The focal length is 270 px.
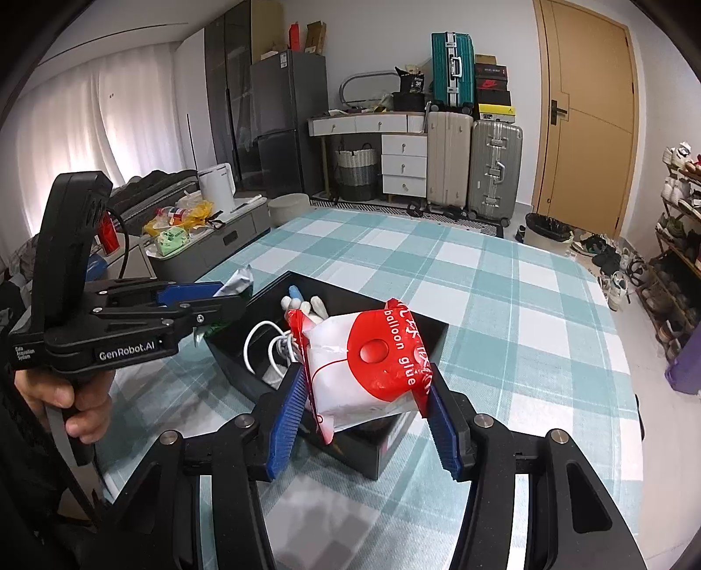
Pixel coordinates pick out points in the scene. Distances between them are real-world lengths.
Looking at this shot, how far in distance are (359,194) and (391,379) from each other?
7.095 feet

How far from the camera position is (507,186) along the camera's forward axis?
148.8cm

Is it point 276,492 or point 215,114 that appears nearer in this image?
point 276,492

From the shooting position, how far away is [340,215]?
61.8 cm

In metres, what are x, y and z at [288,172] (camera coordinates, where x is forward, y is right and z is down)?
(2.153, -0.674, -1.184)

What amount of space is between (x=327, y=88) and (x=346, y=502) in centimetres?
281.0

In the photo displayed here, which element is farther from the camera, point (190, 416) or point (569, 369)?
point (569, 369)

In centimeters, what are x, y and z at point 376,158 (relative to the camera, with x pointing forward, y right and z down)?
(192.6, 9.8, -115.7)

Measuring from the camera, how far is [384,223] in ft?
1.87

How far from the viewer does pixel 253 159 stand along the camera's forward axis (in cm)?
232.0

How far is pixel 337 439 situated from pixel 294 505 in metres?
0.08

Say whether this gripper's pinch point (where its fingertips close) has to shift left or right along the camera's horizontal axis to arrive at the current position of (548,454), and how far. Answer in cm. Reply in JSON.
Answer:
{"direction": "right", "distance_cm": 5.4}

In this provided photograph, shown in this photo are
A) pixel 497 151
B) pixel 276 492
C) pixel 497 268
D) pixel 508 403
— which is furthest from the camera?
pixel 497 151

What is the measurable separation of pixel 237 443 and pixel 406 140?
6.580ft

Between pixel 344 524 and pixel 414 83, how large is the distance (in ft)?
6.91

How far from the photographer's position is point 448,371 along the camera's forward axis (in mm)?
260

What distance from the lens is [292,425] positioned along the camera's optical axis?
8.7 cm

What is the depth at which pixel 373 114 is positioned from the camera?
1593 millimetres

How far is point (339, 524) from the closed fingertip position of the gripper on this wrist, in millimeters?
128

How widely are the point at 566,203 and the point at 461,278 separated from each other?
7.243ft

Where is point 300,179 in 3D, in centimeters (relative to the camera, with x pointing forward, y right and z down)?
(215.6, -56.2, -110.1)

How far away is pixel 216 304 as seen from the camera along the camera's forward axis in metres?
0.17

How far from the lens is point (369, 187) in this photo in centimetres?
204.5

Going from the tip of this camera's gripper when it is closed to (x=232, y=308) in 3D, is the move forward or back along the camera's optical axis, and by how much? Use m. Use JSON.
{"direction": "forward", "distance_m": 0.047}

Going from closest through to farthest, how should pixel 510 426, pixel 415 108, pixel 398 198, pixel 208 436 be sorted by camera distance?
pixel 208 436, pixel 510 426, pixel 415 108, pixel 398 198

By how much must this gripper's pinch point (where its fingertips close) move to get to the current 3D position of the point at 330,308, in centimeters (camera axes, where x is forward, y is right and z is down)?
(14.4, -3.5, -3.1)

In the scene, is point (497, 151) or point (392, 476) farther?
point (497, 151)
